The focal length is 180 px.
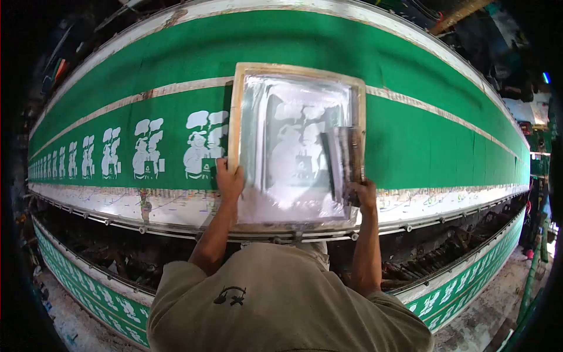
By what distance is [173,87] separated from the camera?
22.18 inches

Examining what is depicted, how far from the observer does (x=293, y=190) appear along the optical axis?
615 mm

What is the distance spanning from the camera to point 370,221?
46.5 cm

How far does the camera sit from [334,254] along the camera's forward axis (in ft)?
5.088

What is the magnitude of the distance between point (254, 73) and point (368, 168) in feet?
1.839

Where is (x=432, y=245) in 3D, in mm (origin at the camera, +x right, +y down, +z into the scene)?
(1765, 792, 1568)

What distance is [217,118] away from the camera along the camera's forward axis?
604mm

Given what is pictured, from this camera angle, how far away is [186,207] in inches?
24.20

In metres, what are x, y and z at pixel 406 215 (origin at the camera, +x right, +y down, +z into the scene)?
(0.554, 0.162, 0.700)

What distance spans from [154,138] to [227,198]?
1.490 ft

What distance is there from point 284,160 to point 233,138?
0.182 m

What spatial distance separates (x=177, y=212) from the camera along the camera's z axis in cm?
61.2

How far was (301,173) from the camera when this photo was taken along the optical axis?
0.612m

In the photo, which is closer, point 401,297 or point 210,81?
point 210,81

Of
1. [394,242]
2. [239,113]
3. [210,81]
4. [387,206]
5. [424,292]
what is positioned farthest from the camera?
[394,242]

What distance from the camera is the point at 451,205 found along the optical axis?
2.365ft

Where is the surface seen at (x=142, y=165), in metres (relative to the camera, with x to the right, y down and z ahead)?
(-0.615, -0.064, 0.577)

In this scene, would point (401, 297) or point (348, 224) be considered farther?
point (401, 297)

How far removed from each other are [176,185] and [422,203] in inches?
43.42

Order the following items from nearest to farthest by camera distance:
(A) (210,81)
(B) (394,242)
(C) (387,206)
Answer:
1. (A) (210,81)
2. (C) (387,206)
3. (B) (394,242)

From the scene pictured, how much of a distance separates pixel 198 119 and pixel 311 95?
426mm

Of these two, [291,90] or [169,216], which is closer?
[291,90]

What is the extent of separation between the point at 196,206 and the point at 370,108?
791 mm
